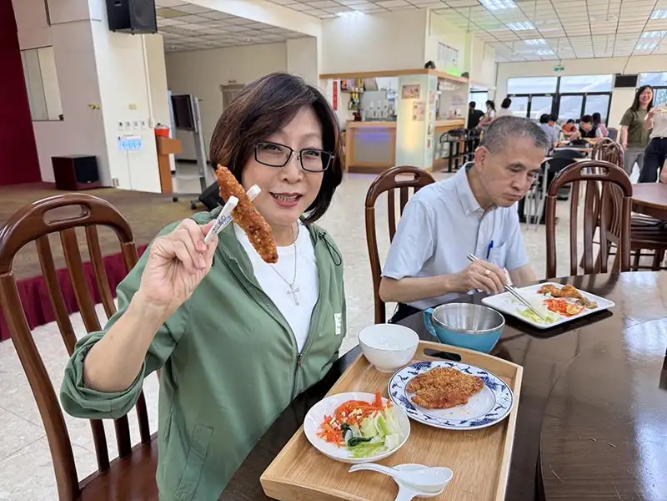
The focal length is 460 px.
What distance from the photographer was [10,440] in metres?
2.00

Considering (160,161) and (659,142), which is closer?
(659,142)

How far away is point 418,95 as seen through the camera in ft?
35.1

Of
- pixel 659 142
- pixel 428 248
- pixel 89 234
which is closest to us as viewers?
pixel 89 234

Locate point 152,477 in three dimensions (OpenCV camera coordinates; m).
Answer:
(-0.44, 0.55, 1.13)

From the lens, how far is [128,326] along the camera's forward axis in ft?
2.44

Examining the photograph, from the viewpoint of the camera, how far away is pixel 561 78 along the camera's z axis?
59.8ft

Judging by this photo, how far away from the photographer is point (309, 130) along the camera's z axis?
1024mm

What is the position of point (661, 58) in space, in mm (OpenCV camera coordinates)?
(11330, -6608, 16016)

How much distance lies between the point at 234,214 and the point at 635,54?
65.3 feet

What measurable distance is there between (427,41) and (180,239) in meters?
10.8

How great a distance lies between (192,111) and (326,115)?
5.90 metres

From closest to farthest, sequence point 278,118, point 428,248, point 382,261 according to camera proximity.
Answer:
point 278,118
point 428,248
point 382,261

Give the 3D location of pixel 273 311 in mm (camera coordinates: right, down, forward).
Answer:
(-125, 125, 962)

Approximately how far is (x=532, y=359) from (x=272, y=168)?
744 mm

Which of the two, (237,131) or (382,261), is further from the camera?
(382,261)

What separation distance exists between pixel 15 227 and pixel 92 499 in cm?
64

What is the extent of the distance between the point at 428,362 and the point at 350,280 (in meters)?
2.97

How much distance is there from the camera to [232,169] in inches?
40.6

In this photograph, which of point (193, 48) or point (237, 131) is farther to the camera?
point (193, 48)

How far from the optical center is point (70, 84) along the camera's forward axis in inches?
279

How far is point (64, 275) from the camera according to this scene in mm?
3330

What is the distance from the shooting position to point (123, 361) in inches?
29.8
